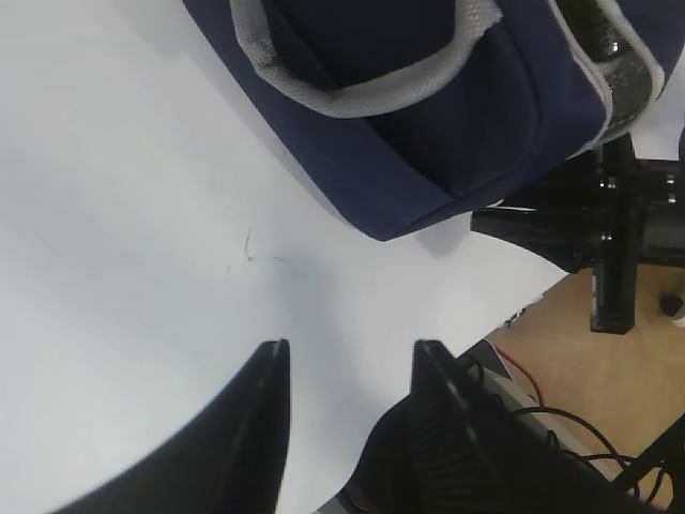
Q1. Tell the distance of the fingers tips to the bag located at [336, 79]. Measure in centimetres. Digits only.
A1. 16.7

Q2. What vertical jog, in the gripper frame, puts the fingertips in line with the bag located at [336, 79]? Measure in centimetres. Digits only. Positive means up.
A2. 5.7

